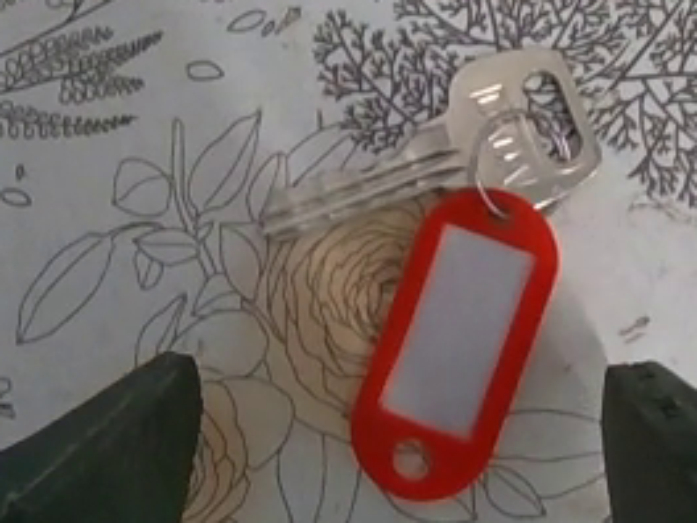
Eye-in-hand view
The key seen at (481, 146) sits 0.159 metres from the camera.
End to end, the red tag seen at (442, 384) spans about 0.048 metres.
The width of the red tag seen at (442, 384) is 0.022 metres.
